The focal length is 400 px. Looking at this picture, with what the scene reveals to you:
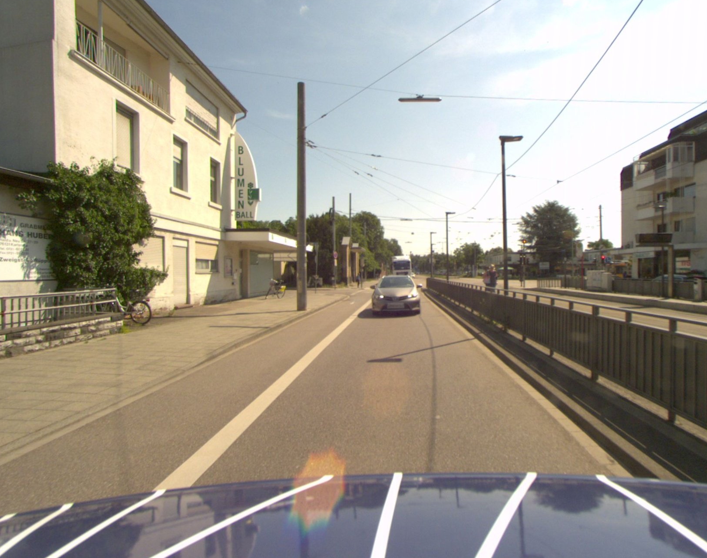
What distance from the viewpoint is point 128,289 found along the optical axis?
516 inches

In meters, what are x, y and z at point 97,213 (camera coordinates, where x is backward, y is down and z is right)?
(-11.04, -1.68, -6.47)

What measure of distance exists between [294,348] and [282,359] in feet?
3.83

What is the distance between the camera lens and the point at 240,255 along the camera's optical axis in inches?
886

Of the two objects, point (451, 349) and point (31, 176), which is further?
point (31, 176)

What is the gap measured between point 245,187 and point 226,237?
2.77 metres

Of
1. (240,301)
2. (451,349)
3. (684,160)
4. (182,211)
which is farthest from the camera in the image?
(684,160)

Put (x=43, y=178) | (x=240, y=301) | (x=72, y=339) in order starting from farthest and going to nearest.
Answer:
1. (x=240, y=301)
2. (x=43, y=178)
3. (x=72, y=339)

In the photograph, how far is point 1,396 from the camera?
589 cm

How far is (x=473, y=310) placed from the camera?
42.5ft

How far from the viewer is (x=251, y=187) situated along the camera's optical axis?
2060 cm

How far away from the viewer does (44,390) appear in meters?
6.19

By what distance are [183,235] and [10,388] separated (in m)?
10.8

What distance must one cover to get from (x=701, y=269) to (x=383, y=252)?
55.9 m

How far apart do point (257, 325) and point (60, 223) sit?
542cm

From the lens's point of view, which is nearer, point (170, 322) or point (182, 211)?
point (170, 322)

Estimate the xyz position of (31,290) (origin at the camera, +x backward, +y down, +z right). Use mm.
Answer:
(-10119, 278, -7336)

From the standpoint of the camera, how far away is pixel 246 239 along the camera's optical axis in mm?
19302

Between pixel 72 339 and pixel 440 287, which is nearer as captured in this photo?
pixel 72 339

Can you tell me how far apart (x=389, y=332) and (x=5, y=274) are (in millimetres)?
8761

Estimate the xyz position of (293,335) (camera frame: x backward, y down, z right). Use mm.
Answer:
(-11106, 1552, -1552)

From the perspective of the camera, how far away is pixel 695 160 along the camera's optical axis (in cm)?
2804

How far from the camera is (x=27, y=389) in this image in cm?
622
